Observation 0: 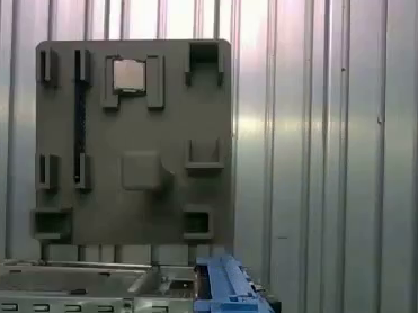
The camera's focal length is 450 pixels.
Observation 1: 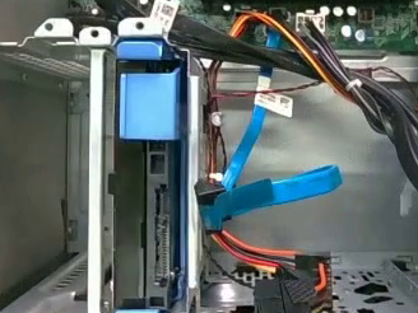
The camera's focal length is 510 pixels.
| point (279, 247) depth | 36 centimetres |
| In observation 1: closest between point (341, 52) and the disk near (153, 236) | the disk near (153, 236) |
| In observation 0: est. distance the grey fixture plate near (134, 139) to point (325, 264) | 24 centimetres |
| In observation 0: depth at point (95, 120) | 48 centimetres |
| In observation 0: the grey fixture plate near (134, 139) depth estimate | 48 centimetres |
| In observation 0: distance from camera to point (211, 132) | 48 centimetres |
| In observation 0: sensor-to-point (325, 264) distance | 47 centimetres |
